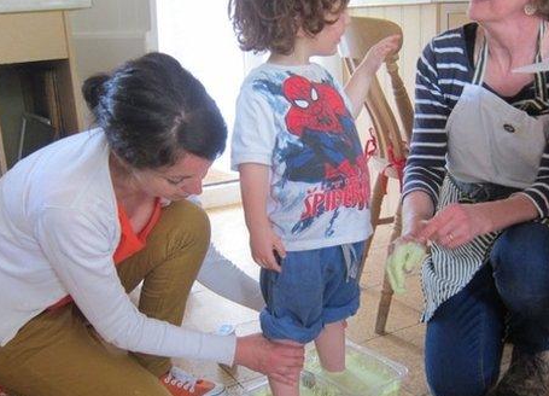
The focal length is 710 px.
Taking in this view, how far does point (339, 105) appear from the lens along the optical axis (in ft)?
4.10

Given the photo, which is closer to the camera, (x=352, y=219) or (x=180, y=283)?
(x=352, y=219)

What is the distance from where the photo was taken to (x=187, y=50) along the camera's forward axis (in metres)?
3.33

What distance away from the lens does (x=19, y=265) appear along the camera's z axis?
1226mm

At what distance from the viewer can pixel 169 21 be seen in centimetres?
321

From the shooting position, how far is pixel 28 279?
124 centimetres

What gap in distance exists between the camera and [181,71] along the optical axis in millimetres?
1077

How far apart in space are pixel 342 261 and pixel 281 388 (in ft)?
0.82

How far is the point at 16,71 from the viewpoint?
234 centimetres

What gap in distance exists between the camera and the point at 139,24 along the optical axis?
7.68 ft

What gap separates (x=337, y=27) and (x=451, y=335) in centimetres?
62

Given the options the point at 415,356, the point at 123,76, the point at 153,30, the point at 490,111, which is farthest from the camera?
the point at 153,30

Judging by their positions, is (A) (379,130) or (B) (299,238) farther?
(A) (379,130)

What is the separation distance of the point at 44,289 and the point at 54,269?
3.8 inches

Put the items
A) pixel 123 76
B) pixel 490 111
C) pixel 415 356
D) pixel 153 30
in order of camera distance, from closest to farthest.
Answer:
pixel 123 76
pixel 490 111
pixel 415 356
pixel 153 30

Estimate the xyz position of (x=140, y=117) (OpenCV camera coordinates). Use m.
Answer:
(-0.19, -0.12, 1.03)

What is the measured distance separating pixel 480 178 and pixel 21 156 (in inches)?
58.8

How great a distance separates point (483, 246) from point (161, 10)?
224cm

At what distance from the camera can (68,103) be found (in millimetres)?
2005

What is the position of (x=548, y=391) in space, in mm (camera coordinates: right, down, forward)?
(573, 405, 1441)

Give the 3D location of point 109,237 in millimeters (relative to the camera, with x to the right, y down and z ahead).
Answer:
(-268, 64, 1158)

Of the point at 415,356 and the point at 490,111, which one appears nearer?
the point at 490,111

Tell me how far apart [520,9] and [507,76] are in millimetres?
126
